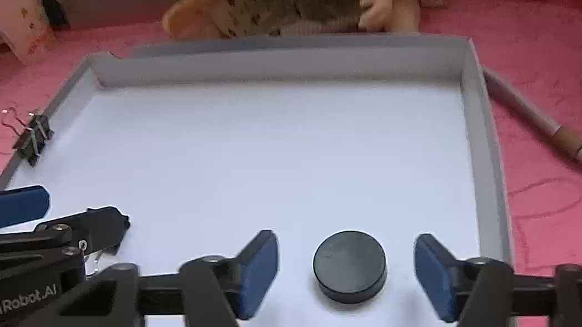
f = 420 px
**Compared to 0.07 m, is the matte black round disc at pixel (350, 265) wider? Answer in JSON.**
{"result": false}

